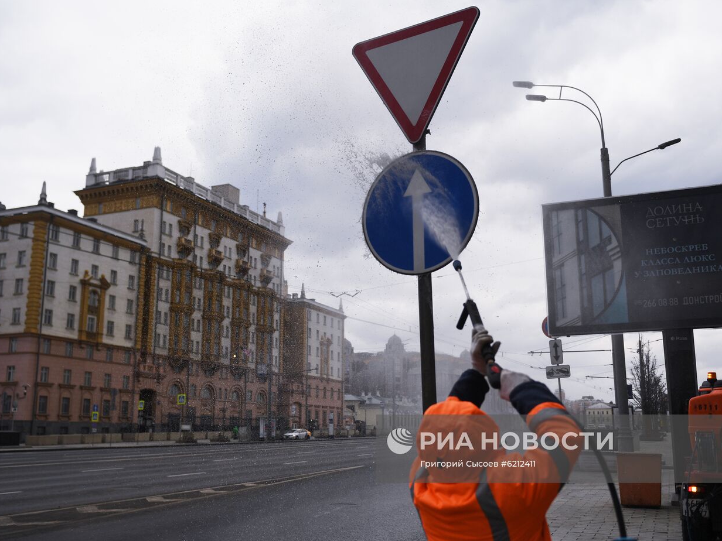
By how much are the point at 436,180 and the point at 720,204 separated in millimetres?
8183

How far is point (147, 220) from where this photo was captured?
213 feet

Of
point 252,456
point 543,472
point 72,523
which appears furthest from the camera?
point 252,456

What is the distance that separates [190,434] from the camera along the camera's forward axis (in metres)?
50.0

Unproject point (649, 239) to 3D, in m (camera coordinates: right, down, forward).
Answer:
(4.32, -0.47, 9.78)

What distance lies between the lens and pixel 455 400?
7.17 ft

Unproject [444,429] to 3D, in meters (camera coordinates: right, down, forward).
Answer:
(0.27, 0.51, 2.12)

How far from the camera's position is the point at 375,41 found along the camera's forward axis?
3419 mm

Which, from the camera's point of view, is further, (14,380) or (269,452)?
(14,380)

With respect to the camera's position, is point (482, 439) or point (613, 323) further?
point (613, 323)

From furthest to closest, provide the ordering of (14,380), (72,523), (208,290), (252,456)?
1. (208,290)
2. (14,380)
3. (252,456)
4. (72,523)

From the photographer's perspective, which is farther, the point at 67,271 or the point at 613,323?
the point at 67,271

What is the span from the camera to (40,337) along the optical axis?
173 feet

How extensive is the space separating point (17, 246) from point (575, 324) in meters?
54.2

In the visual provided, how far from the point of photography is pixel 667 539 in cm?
733

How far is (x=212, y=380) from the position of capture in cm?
6918

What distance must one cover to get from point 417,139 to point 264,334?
72.2 metres

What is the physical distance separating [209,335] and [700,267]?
208ft

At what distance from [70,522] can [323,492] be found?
5355 mm

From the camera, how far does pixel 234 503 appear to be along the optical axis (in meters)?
11.1

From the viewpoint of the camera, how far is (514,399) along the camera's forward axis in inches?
80.5

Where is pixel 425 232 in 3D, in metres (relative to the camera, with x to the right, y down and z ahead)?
(0.31, -0.18, 3.21)

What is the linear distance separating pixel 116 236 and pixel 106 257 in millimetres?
2316
